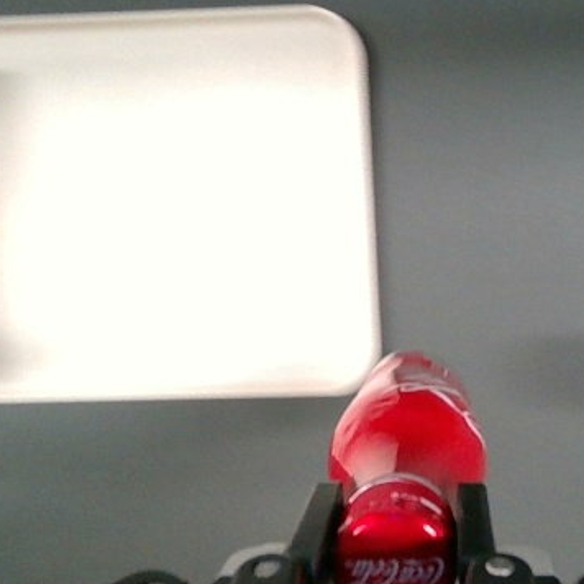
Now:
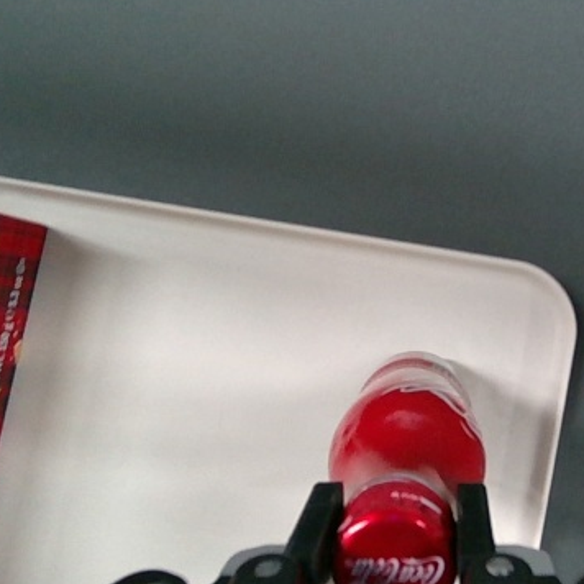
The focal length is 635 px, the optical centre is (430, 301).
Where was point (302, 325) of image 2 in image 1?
[160, 96]
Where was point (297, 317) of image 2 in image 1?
[154, 91]
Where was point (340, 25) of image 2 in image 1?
out of view
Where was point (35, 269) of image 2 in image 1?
out of view
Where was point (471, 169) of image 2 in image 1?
out of view
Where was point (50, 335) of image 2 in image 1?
out of view
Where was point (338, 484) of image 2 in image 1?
on the gripper
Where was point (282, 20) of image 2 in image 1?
out of view
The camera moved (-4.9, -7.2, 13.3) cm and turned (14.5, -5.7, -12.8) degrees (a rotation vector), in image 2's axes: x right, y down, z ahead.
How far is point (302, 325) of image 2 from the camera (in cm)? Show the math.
Match in image 1: (160, 96)
Lens distortion: small
Corrected for the turn = (160, 96) rotated by (-14.5, 5.7, 12.8) degrees = (274, 223)
Shift in y = 223 − 325 = -102 px
Pixels from centre = 223 − 301 = -78 px
Depth = (focal length × move down − pixels from centre × move ahead) ÷ shift = (635 × (-7.2) − (-78) × 13.3) ÷ (-102) = (-4572 − (-1037.4)) ÷ (-102) = -3534.6 ÷ (-102) = 34.7 cm
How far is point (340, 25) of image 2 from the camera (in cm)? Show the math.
Match in image 1: out of view, so can't triangulate
Depth ≈ 35.2 cm
